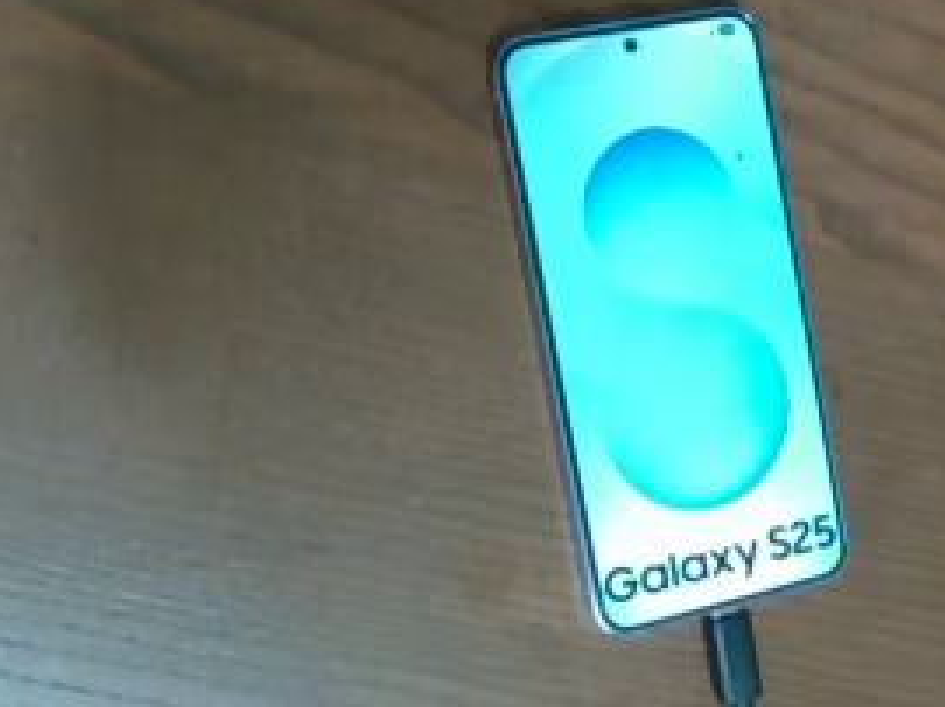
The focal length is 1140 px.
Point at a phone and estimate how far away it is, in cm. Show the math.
Pixel: (635, 99)
Edge pixels: (618, 19), (724, 604)
Size in pixels = √((724 − 618)² + (604 − 19)²) = 595 px
Real size ≈ 14.5 cm
Depth = focal length × real size / size in pixels = 1140 × 14.5 / 595 = 27.8 cm
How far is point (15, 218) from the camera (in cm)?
24.7
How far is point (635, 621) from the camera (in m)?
0.28
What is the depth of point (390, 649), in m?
0.27
